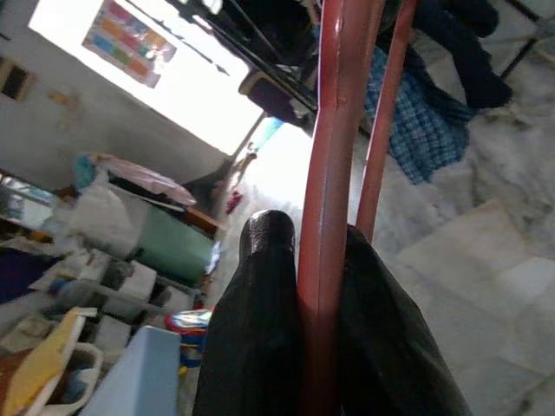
Q: Is point (477, 336) out past 40 cm from the camera?
A: Yes
B: No
A: A
Q: How far does point (423, 125) sit from point (477, 336)?
A: 55.1 cm
B: 28.9 cm
A: A
Q: Point (293, 285) closer than point (423, 125)?
A: No
B: Yes
A: B
